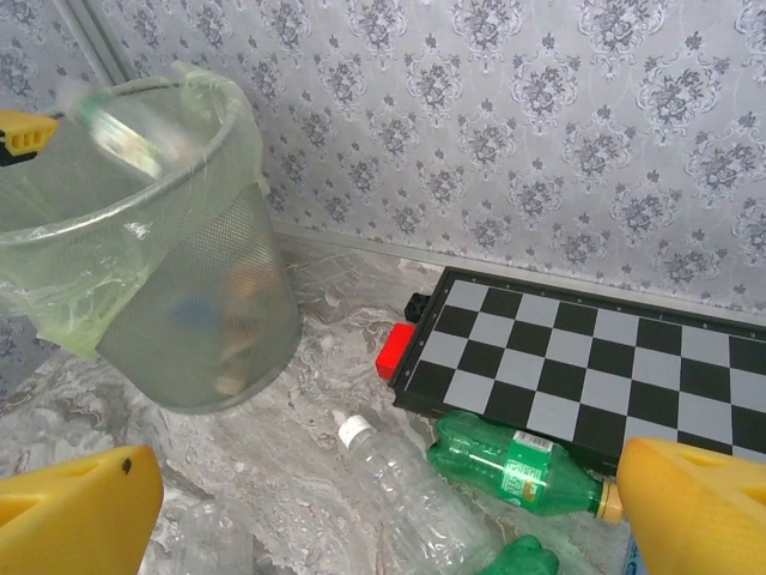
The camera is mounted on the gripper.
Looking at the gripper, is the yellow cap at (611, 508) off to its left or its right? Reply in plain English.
In the photo, the yellow cap at (611, 508) is found to the right of the gripper.
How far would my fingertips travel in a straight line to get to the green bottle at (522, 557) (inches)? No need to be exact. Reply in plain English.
The Euclidean distance from the gripper fingertips to the green bottle at (522, 557) is 12 in.
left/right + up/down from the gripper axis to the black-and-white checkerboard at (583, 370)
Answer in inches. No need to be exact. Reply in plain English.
In the gripper's own frame, pointing the fingers straight at the black-and-white checkerboard at (583, 370) calls for a shift of 8 in right and 8 in down.
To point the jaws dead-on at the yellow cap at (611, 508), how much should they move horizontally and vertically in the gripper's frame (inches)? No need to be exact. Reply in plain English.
To line the gripper up with the yellow cap at (611, 508) in its own frame, it should move 7 in right and 9 in down.
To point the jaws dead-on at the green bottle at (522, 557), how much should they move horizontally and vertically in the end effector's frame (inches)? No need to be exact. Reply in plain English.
To center the green bottle at (522, 557) on the tool axis, the gripper moves 4 in right and 10 in down.
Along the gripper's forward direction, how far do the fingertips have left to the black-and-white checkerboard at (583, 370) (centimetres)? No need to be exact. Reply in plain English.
Counting only the direction the gripper points, the black-and-white checkerboard at (583, 370) is ahead of the jaw tips by 30 cm.
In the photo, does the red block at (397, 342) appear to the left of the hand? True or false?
False
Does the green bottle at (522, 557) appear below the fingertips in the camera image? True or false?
True.
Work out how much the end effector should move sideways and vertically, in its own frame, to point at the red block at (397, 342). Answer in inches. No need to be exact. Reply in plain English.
In the tool frame, pointing the fingers straight at the red block at (397, 342) calls for a shift of 1 in right and 8 in down.
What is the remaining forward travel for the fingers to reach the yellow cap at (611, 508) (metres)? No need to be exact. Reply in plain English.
The gripper's remaining advance to be level with the yellow cap at (611, 508) is 0.18 m.
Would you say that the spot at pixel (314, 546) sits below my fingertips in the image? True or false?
True.
